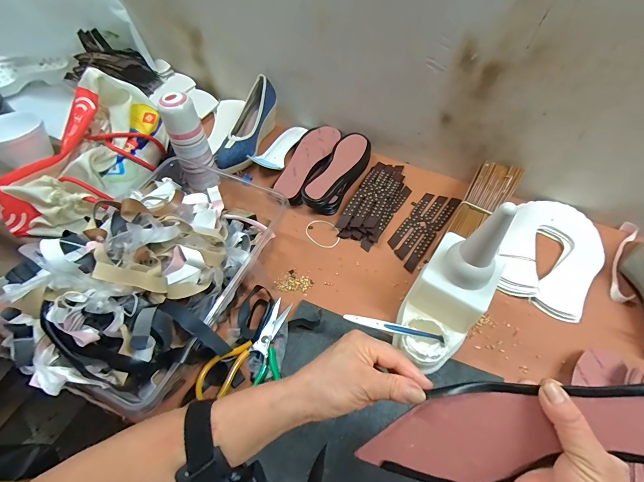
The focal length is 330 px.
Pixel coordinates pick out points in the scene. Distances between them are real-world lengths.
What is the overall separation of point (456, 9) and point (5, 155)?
897mm

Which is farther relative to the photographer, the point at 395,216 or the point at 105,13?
the point at 105,13

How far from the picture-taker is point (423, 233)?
650 millimetres

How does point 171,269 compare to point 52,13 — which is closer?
point 171,269

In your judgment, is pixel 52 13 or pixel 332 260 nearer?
pixel 332 260

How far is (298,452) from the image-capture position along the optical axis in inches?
17.12

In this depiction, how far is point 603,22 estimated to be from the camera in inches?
18.31

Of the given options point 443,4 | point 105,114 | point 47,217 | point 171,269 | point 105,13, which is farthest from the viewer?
point 105,13

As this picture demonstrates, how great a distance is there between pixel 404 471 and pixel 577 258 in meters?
0.54

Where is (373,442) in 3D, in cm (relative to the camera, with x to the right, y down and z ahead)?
(4.6, 18.3, 29.5)

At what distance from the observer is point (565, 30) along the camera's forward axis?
1.592 feet

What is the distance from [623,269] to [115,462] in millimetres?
783

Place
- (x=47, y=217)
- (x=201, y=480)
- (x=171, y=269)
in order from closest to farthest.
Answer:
(x=201, y=480), (x=171, y=269), (x=47, y=217)

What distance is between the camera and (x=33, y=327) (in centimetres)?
41.4

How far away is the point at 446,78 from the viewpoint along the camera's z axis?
0.60 meters

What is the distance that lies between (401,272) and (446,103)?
1.122ft

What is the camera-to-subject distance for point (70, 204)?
582mm

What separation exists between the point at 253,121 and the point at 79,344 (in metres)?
0.56

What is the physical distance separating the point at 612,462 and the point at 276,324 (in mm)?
414

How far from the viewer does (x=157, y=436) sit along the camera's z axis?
0.26 meters

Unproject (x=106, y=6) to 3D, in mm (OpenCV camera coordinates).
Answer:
(-503, -546, 760)

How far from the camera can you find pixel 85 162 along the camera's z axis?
567mm

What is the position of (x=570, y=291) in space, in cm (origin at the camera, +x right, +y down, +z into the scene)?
(43.5, 8.8, 57.1)
